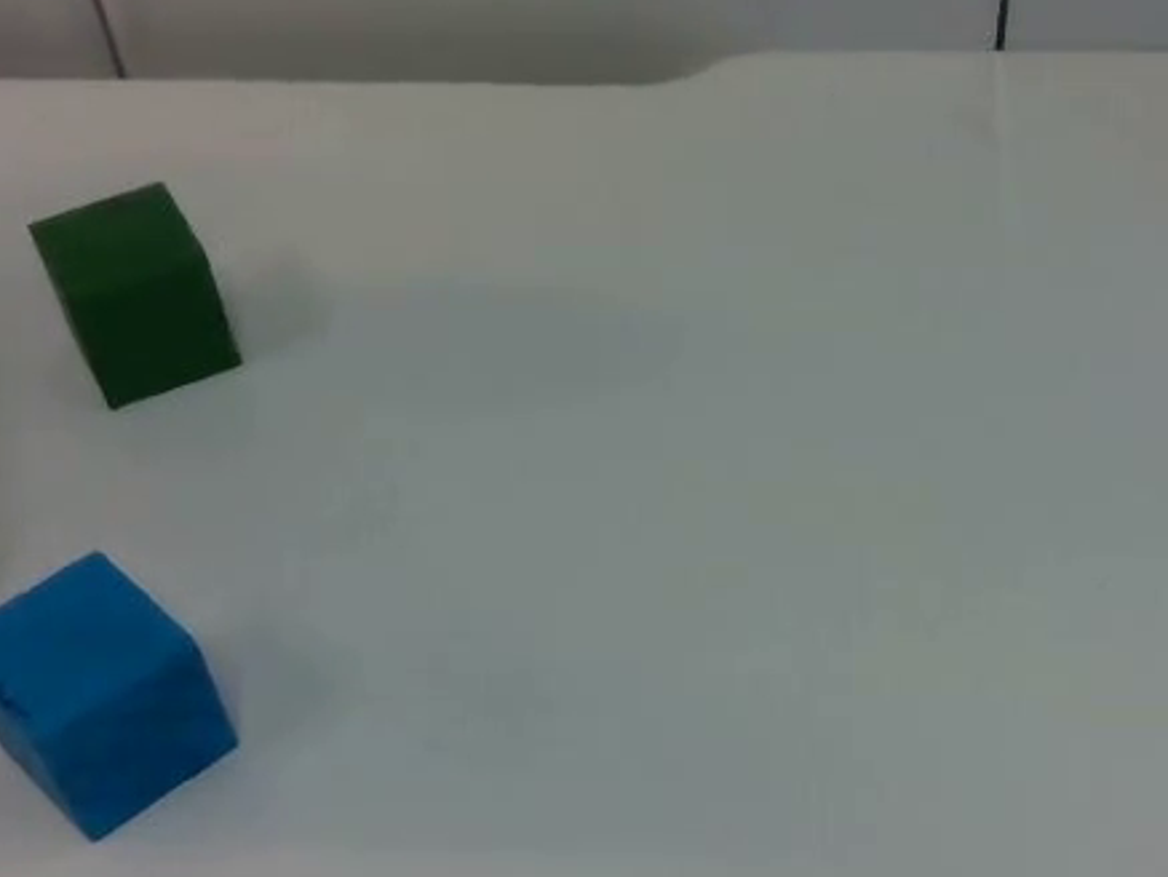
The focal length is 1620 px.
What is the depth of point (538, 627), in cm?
51.1
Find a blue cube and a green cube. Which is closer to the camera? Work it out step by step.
Blue cube: at (92, 688), depth ≈ 43.5 cm
Green cube: at (126, 263), depth ≈ 54.9 cm
Comparison: 43.5 < 54.9
Answer: blue cube
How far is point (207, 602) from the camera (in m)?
0.519
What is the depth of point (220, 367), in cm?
58.9
